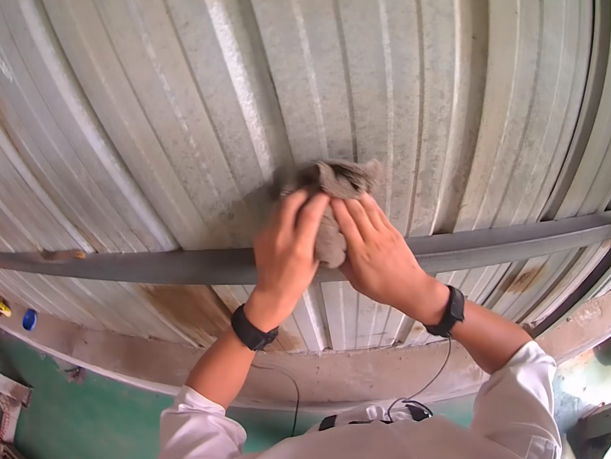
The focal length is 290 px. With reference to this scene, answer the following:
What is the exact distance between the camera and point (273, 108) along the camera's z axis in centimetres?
28.7

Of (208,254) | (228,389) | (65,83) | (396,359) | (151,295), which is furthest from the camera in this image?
(396,359)

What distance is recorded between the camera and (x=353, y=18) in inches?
8.05

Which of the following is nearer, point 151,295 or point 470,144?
point 470,144

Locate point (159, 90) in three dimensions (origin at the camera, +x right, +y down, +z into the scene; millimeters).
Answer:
(-148, -145, 253)

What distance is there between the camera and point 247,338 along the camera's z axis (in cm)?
32.9

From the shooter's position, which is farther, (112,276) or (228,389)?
(112,276)

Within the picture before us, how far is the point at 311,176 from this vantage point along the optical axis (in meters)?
0.307

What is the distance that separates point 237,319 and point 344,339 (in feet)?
1.760

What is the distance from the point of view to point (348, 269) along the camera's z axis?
1.116 ft

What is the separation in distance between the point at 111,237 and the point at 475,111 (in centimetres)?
60.5

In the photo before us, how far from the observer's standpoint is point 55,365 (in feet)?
5.022

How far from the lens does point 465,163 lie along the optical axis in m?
0.328

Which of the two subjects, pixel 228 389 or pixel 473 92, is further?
pixel 228 389

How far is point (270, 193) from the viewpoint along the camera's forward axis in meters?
0.371

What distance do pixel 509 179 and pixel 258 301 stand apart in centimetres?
37.6

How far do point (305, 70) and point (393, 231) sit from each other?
0.679 feet

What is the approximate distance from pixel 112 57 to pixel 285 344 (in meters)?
0.787

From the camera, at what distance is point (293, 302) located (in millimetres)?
343

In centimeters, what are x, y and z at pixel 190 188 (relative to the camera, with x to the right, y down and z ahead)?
(-15.1, -5.4, 36.3)

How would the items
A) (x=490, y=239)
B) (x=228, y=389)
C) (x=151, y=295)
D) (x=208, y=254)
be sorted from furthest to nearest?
1. (x=151, y=295)
2. (x=208, y=254)
3. (x=490, y=239)
4. (x=228, y=389)

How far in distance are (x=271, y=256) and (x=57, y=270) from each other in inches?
24.89

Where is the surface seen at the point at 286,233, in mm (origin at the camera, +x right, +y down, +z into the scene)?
(-20, 4, 305)
